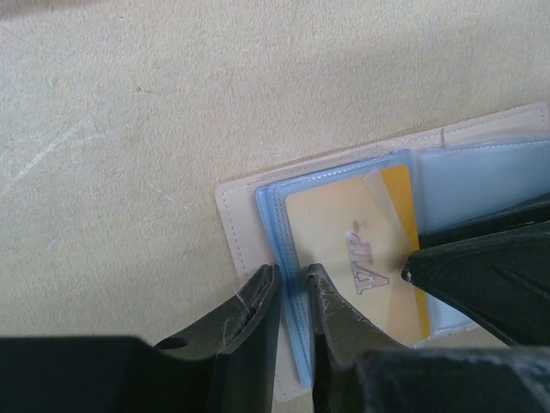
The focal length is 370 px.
> What distance along the pointing axis separates the jaws from the blue sleeve @ x=271, y=206? Use a full sentence.
Only counting the approach direction, the blue sleeve @ x=271, y=206 is forward of the fingertip plane by 2.1 cm.
> If the jaws kept going straight ahead, would they pass within 4 cm of the blue sleeve @ x=271, y=206? (Y/N)
Y
